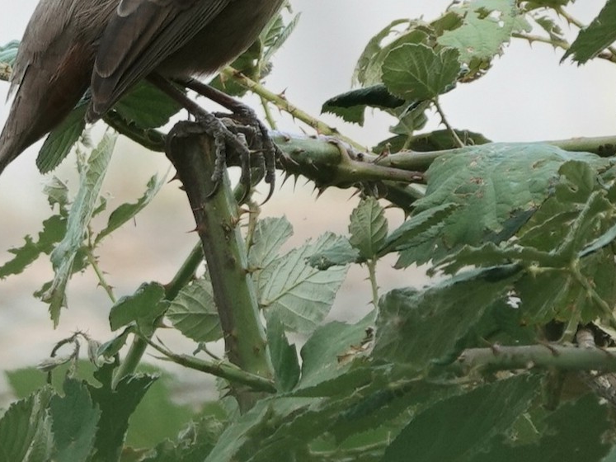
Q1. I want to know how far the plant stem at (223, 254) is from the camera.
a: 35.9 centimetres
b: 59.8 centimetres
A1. b

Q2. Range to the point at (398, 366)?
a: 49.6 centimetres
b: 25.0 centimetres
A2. a

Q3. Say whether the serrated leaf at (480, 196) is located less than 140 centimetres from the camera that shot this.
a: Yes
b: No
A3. a

